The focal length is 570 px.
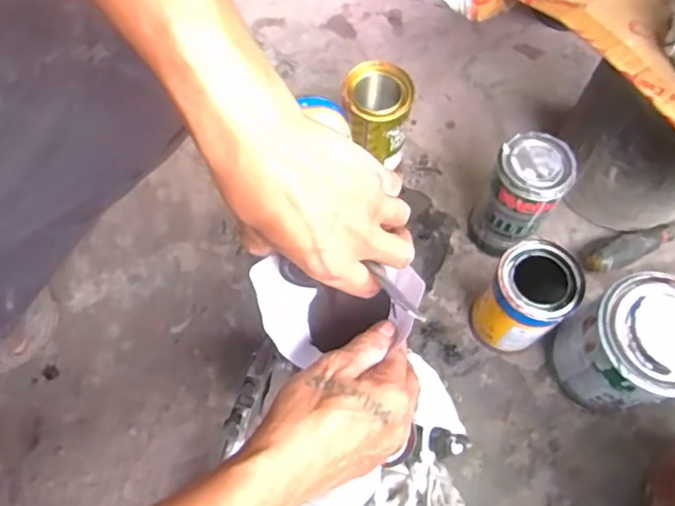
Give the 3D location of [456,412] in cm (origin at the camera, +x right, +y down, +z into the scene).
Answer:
(11.8, 15.9, 57.1)

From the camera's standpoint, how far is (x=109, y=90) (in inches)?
16.50

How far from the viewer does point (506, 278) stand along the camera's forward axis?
504 mm

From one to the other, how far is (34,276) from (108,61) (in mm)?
233

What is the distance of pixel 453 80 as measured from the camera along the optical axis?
29.25 inches

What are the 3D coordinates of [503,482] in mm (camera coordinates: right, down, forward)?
(161, 222, 556)

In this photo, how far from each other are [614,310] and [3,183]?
0.485 m

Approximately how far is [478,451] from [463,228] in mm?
240

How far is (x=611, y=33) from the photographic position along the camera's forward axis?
1.625 ft

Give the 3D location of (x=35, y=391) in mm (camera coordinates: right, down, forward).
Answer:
(-317, 146, 603)

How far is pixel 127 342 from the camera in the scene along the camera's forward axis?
624mm

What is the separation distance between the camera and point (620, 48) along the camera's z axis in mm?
488

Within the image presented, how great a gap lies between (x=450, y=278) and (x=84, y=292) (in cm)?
41.2

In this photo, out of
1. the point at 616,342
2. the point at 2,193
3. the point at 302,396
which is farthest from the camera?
the point at 616,342

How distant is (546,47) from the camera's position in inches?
29.67

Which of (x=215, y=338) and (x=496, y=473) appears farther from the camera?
(x=215, y=338)

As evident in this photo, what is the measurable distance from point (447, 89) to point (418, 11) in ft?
0.448

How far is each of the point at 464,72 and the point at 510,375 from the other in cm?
39.4

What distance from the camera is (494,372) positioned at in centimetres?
59.4

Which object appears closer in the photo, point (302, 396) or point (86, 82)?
point (302, 396)

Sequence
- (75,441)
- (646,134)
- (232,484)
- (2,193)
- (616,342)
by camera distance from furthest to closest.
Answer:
(75,441)
(646,134)
(616,342)
(2,193)
(232,484)

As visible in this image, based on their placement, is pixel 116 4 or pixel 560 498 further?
pixel 560 498

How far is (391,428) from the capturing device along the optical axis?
36.5cm
